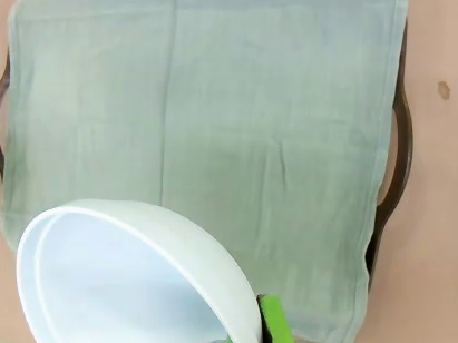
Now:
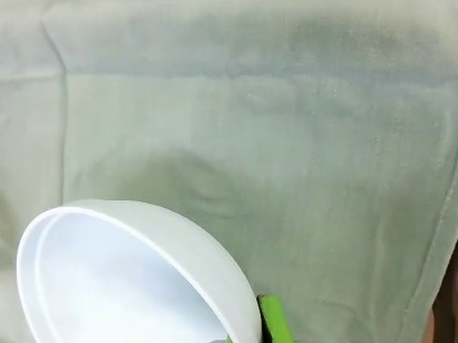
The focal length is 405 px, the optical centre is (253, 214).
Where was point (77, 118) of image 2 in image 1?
[182, 33]
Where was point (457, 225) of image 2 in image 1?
[396, 60]
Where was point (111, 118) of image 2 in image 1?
[207, 31]
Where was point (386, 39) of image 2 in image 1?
out of view
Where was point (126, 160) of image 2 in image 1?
[216, 54]
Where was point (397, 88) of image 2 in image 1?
[360, 5]
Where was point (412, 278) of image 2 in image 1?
[379, 93]
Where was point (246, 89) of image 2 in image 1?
[288, 12]
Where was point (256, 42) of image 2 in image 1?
out of view
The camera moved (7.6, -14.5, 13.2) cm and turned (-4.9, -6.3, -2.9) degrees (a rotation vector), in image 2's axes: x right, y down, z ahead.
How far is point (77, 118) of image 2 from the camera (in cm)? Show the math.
In image 1: (182, 33)
Lens distortion: too large to triangulate
Depth by eye ≈ 20.0 cm
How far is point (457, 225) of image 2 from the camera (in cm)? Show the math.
In image 1: (396, 60)
Lens distortion: too large to triangulate
Depth by eye ≈ 13.9 cm
